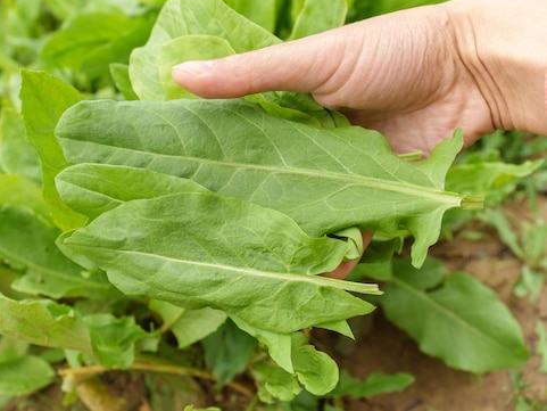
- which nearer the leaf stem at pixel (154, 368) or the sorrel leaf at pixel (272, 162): the sorrel leaf
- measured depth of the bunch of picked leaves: 35.9 centimeters
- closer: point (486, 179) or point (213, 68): point (213, 68)
